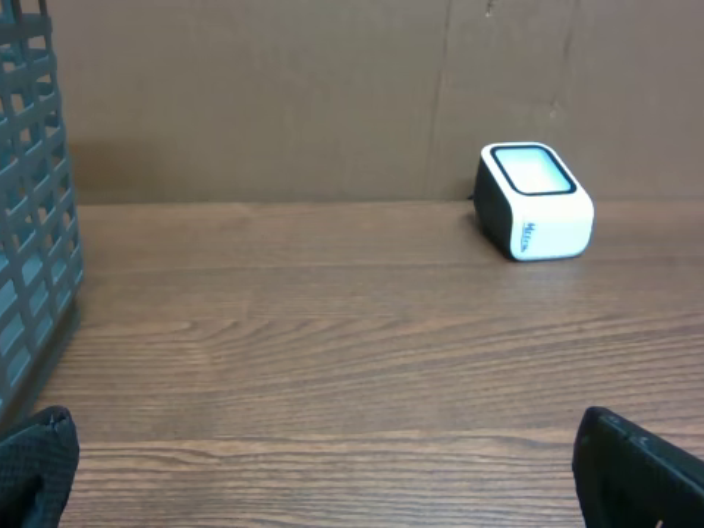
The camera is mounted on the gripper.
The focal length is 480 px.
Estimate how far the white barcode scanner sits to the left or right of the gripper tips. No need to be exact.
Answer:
21cm to the right
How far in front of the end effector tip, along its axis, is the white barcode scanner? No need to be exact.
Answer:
37cm
